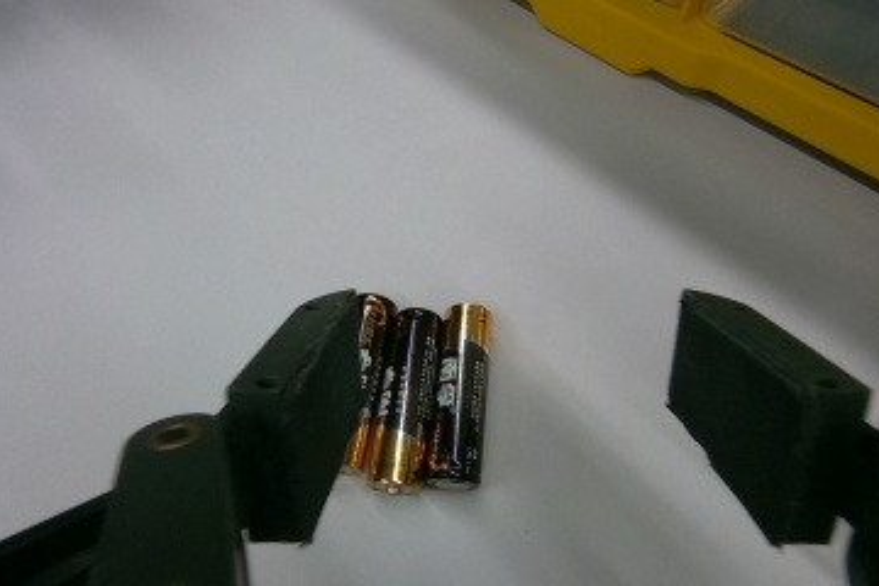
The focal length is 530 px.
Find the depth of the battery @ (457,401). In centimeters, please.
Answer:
about 13.7 centimeters
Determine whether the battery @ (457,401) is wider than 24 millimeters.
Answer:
no
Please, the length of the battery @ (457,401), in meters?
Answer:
about 0.050 meters
